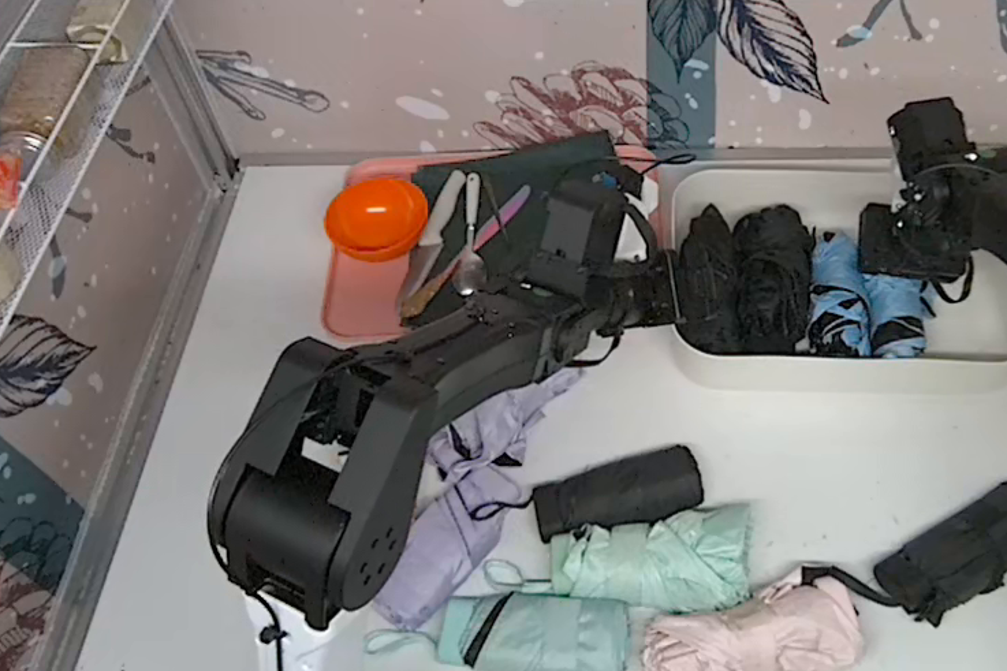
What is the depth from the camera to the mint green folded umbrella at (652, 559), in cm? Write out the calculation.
Real size ≈ 17.3 cm
Opposite edges: (551, 559), (752, 559)
Size in pixels = 752 − 551 = 201 px
Focal length ≈ 990 px
Depth = focal length × real size ÷ size in pixels = 990 × 17.3 ÷ 201 = 85.2 cm
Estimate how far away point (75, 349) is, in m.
0.99
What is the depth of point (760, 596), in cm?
84.6
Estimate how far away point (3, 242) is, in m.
0.69
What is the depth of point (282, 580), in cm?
53.7
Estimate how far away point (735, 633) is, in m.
0.81
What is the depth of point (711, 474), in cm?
95.4
